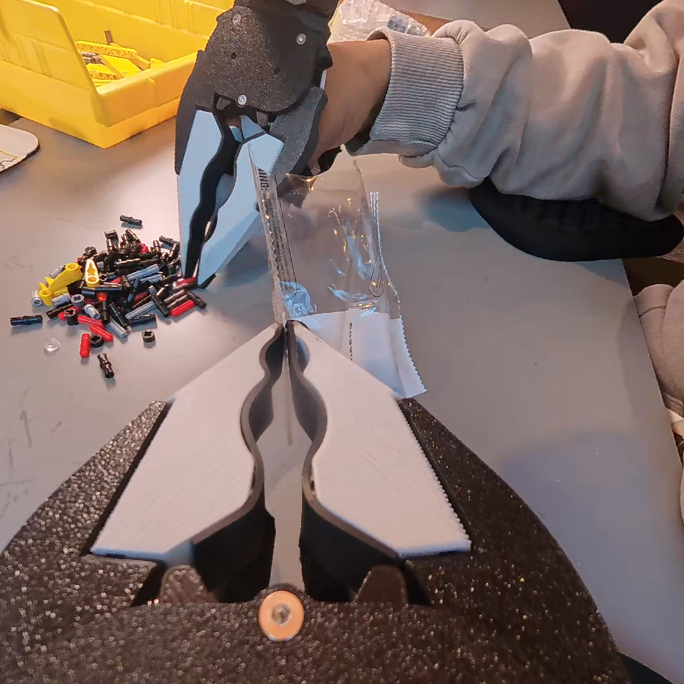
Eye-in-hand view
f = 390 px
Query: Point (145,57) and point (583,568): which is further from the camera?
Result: point (145,57)
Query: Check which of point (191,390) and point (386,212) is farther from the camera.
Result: point (386,212)
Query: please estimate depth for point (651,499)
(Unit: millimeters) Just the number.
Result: 224
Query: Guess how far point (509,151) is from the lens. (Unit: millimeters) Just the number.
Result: 341
